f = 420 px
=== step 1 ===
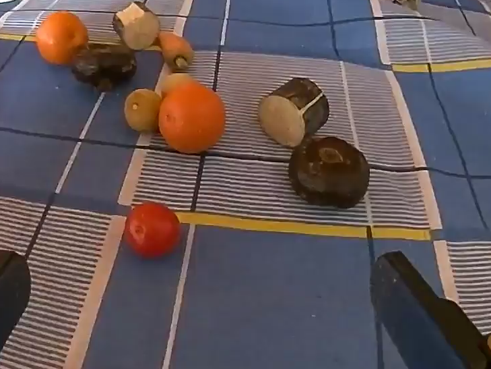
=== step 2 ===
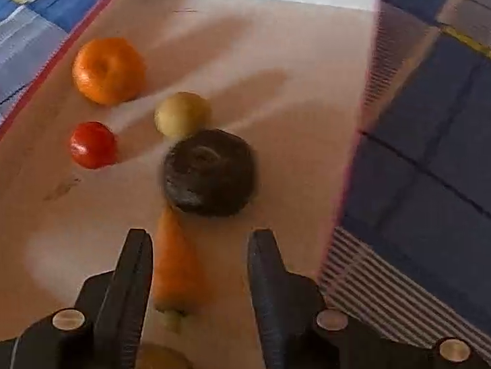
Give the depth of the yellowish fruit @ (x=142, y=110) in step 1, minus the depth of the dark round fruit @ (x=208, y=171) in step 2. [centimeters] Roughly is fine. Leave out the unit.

6

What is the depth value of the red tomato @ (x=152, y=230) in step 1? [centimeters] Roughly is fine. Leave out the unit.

18

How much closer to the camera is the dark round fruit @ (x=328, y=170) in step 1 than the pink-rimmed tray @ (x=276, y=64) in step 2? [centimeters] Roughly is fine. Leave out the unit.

4

